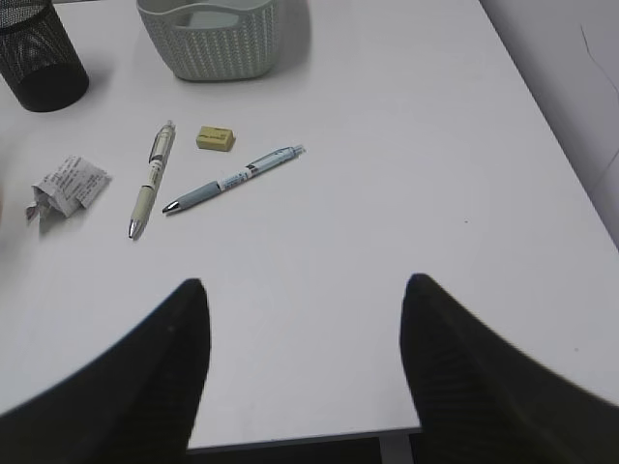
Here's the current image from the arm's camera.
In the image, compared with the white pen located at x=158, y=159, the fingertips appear lower.
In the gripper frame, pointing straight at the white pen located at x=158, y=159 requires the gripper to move down.
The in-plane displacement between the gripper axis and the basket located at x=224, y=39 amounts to 74 mm to the left and 35 mm up.
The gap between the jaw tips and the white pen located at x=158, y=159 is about 370 mm.
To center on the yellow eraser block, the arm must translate left.
